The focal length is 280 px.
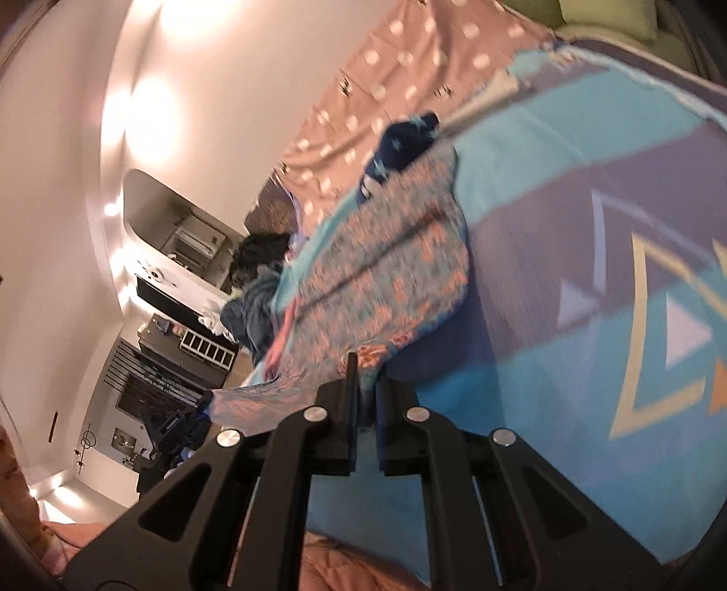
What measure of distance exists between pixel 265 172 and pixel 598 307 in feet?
6.247

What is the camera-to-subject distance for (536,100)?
32.4 cm

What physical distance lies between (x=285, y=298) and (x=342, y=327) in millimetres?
829

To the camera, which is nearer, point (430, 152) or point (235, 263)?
point (430, 152)

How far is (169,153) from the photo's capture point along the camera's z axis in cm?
162.7

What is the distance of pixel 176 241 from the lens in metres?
3.681

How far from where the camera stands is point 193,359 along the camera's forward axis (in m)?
4.058

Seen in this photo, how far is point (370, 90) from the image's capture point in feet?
3.376

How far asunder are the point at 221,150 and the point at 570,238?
2.032 meters

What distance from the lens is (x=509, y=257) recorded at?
0.227 meters

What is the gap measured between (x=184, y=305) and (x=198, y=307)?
0.341m

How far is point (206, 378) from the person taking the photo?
4.071m

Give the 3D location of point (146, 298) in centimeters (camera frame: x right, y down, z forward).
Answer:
(-351.4, 16.1, 349.9)

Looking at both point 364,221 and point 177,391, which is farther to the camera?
point 177,391

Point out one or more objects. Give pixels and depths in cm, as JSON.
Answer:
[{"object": "bedspread", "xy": [568, 191], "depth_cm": 20.2}]

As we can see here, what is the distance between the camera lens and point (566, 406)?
126mm

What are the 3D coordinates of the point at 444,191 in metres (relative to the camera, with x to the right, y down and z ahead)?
(0.112, -0.134, 0.359)
